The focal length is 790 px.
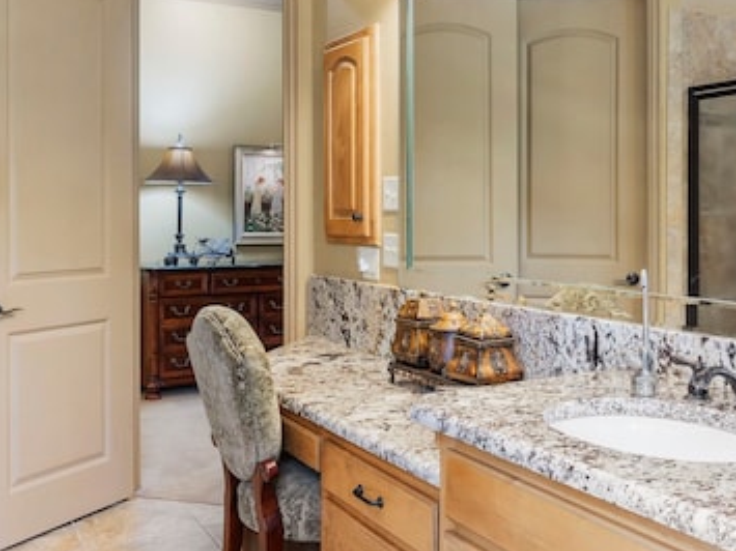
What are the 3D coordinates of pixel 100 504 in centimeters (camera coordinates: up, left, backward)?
(-90, 105, -324)

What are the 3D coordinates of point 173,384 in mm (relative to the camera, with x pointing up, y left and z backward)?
(-680, 1221, -5125)

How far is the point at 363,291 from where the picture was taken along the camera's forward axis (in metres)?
2.64

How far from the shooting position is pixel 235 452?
2.02m

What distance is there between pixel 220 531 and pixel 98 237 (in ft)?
3.99

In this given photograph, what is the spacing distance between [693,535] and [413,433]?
79 cm

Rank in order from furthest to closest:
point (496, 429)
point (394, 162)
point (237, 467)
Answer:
point (394, 162) → point (237, 467) → point (496, 429)

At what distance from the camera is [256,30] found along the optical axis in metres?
5.76

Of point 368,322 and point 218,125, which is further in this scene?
point 218,125

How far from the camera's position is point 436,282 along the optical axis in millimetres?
2368

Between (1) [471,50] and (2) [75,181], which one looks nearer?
(1) [471,50]

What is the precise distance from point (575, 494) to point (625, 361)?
69 cm

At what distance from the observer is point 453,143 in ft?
7.46

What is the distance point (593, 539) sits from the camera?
3.37 ft

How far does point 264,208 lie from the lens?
18.8 ft

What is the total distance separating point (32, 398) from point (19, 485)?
31cm

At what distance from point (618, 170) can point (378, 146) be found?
103 cm

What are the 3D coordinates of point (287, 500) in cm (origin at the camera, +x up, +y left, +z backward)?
(-56, 20, -205)

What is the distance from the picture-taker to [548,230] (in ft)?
6.38

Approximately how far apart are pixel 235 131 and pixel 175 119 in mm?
434

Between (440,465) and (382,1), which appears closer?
(440,465)

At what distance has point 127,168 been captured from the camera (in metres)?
3.24

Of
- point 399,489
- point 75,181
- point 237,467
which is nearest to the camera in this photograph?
point 399,489
